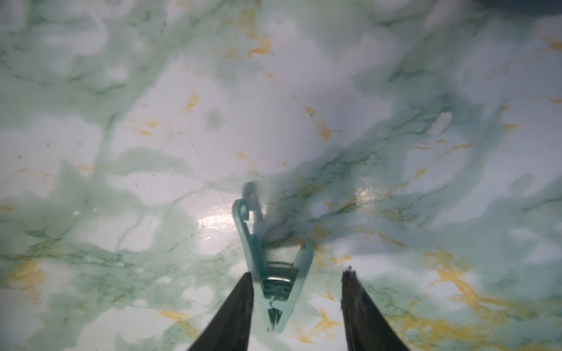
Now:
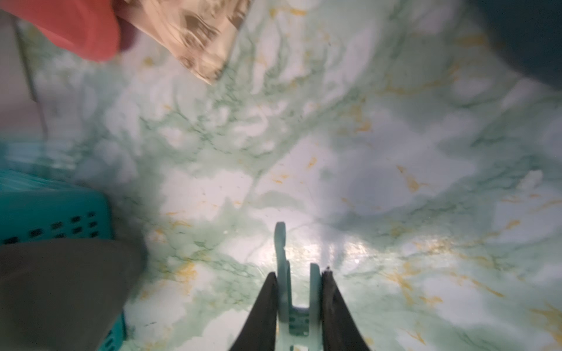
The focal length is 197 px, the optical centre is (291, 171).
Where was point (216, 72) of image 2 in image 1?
out of view
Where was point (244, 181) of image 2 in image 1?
[88, 133]
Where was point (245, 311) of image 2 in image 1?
[131, 307]
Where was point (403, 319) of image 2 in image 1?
[313, 282]
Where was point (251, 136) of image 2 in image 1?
[82, 55]
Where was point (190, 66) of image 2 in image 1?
out of view
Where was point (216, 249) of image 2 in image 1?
[67, 238]
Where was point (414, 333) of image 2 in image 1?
[323, 293]
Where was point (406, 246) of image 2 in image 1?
[317, 207]
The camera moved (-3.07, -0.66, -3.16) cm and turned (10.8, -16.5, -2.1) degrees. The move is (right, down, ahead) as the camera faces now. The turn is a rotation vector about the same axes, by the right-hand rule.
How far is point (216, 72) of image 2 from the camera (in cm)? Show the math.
In image 1: out of view, so can't triangulate
Depth ≈ 15.0 cm
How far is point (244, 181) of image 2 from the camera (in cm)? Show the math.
In image 1: (88, 133)
Lens distortion: small
With the camera's turn undone = (88, 133) rotated by (-10.8, 16.5, 2.1) degrees = (183, 170)
Parallax in x = 183 - 244 = -61 px
Pixels from centre = 183 - 291 = -108 px
Depth = (focal length * move right - pixels from centre * move ahead) / parallax = (197 * (-3.07) - (-108) * (-3.16)) / (-61) = (-604.79 - 341.28) / (-61) = -946.07 / (-61) = 15.5 cm
